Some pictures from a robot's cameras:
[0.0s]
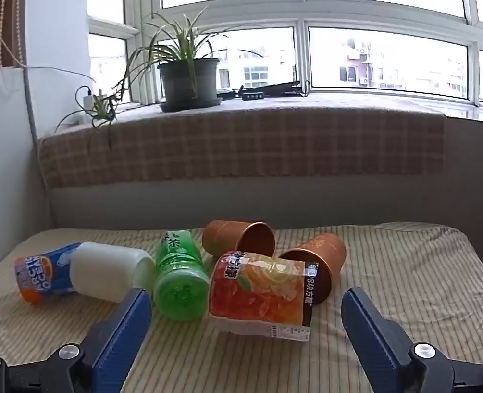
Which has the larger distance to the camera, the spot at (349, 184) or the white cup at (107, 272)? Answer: spot at (349, 184)
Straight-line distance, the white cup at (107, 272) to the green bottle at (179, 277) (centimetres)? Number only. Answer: 9.3
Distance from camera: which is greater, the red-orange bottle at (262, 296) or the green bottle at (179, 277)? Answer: green bottle
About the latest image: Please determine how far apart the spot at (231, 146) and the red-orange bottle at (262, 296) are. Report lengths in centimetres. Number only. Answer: 36.3
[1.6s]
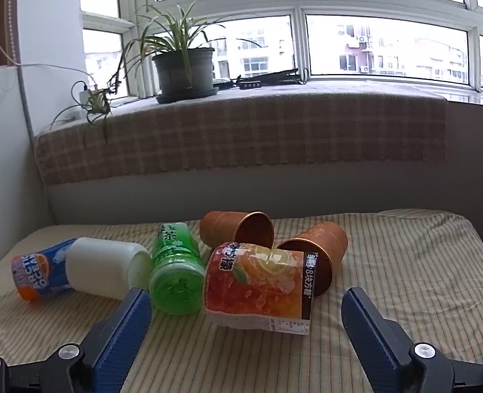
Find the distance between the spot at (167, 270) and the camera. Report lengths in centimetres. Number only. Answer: 28.0
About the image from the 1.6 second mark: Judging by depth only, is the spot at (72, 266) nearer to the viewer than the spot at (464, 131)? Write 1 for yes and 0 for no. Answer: 1
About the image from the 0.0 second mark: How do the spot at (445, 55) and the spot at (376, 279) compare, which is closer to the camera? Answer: spot at (376, 279)
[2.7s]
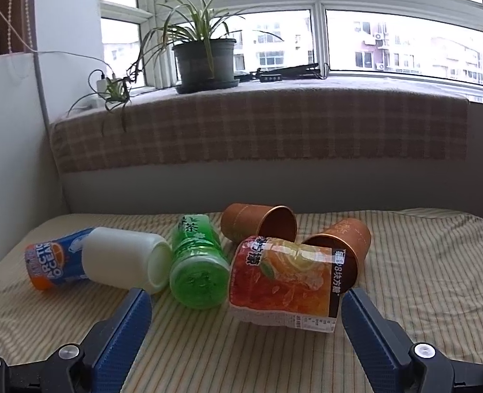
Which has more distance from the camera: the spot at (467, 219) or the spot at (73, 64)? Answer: spot at (73, 64)
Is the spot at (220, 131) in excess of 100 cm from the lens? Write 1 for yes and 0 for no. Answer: 0
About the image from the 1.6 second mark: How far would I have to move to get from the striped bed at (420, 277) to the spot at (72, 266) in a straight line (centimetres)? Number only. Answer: 41.9
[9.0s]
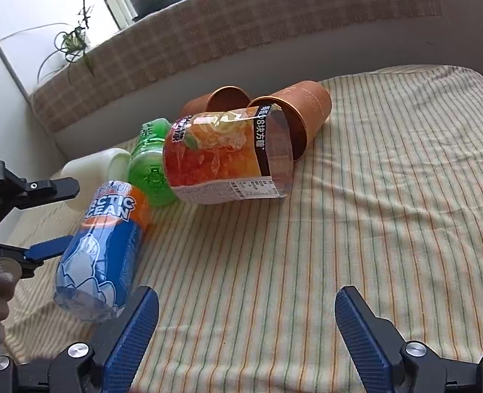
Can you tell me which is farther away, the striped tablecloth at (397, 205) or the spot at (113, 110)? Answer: spot at (113, 110)
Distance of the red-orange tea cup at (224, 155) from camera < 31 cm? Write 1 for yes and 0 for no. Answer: 1
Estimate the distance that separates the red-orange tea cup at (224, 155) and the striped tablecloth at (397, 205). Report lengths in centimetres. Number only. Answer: 13.7
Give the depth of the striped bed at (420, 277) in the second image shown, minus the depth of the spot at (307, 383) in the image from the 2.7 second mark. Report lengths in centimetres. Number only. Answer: 9.3
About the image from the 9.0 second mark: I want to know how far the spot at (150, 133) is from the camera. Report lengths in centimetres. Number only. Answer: 33.7
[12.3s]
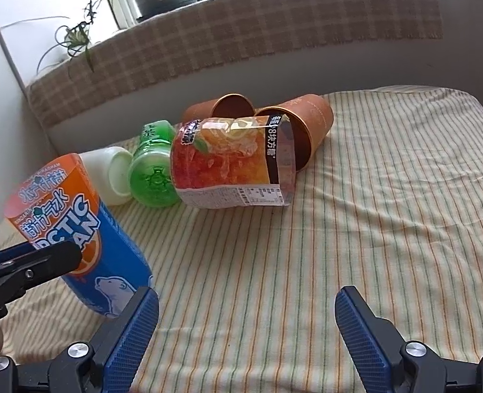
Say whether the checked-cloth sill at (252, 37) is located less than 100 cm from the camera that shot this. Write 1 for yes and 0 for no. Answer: 1
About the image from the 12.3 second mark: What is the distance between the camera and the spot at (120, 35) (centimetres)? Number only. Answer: 48.9
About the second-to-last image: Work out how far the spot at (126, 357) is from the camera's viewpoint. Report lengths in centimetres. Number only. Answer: 7.6
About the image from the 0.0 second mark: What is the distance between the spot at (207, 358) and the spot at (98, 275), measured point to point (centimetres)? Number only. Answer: 16.0
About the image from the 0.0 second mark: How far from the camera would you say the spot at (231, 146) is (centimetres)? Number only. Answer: 55.7
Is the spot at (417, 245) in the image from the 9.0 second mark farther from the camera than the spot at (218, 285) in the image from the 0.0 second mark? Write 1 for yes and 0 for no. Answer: 0
